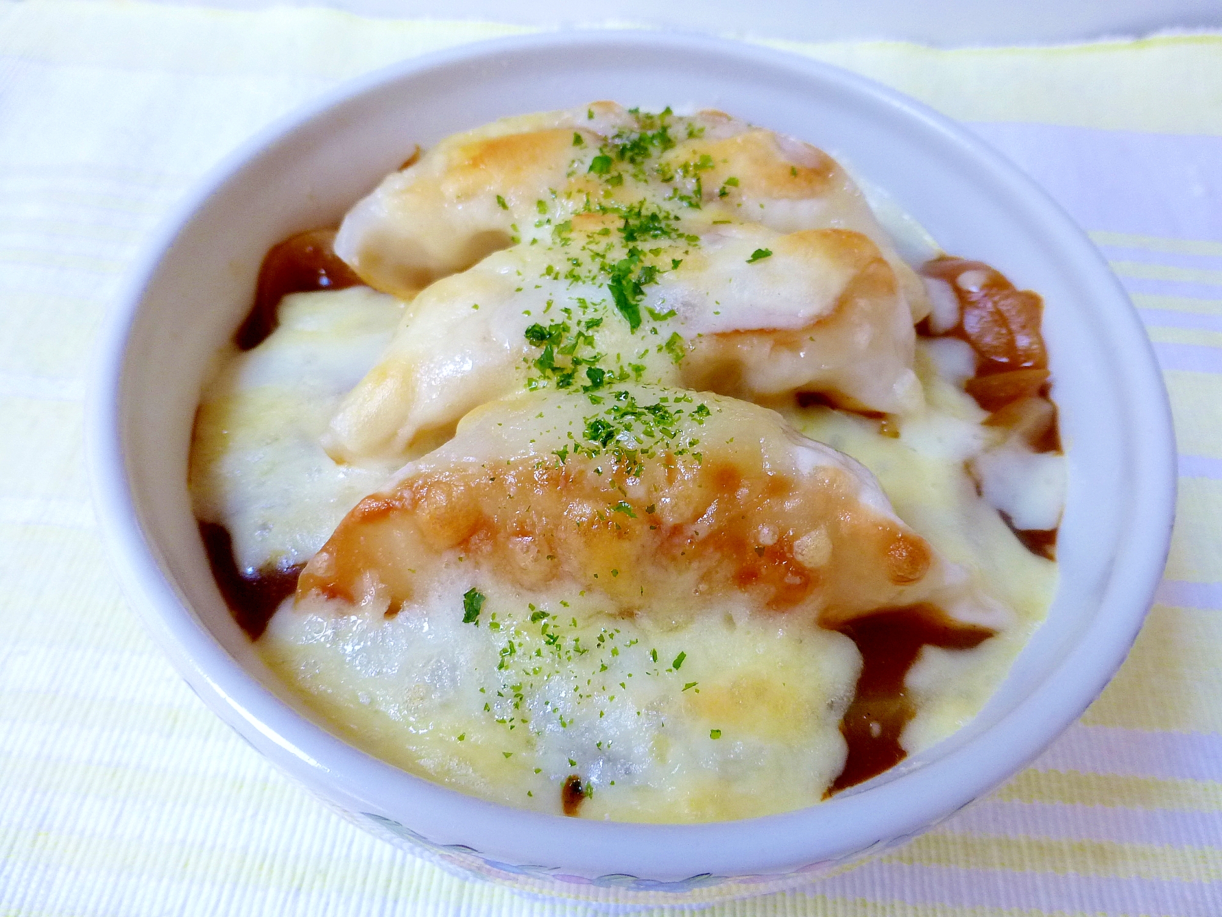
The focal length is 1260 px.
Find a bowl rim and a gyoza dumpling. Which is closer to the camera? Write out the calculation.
Bowl rim: at (548, 829), depth: about 15.3 cm
Gyoza dumpling: at (634, 517), depth: about 17.7 cm
Compare the depths: 15.3 < 17.7
Answer: bowl rim
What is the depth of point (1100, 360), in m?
0.212
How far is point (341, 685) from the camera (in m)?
0.178
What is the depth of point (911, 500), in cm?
19.8
